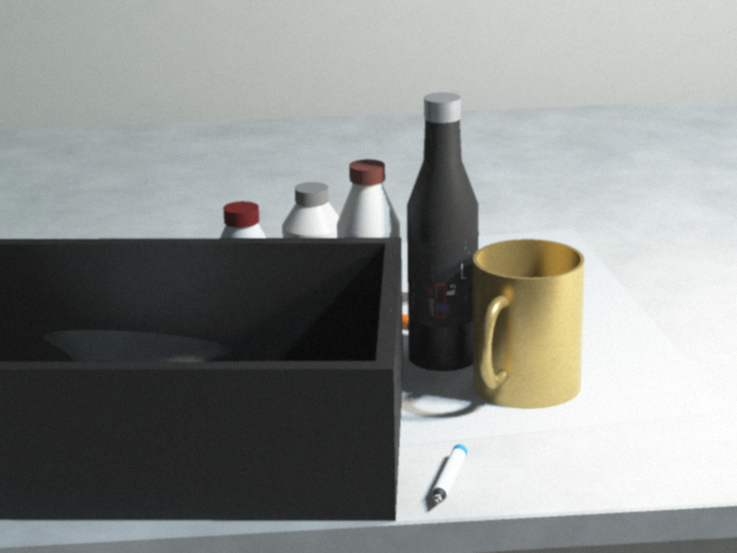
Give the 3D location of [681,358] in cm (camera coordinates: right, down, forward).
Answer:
(26.6, 7.0, 163.1)

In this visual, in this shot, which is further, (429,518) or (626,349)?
(626,349)

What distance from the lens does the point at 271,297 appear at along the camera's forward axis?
5.203ft

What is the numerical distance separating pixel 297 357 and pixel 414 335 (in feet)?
0.33

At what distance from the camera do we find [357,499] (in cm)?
137.4

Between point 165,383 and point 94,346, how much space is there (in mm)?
112

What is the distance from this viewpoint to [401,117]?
2.29 metres

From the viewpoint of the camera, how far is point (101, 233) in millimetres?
1943

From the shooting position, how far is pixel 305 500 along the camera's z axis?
1.38m

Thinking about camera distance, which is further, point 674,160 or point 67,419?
point 674,160

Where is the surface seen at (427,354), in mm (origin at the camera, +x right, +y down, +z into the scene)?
(50, 66, 1614)

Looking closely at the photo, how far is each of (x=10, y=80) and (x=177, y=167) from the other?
26.4cm

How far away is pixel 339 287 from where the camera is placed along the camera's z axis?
1580mm

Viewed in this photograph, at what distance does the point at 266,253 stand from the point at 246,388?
24.7cm

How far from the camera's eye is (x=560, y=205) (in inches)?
78.54

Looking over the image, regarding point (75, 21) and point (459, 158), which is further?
point (75, 21)

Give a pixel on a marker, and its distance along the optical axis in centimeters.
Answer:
(449, 474), 142.1 centimeters

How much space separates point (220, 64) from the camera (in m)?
2.27
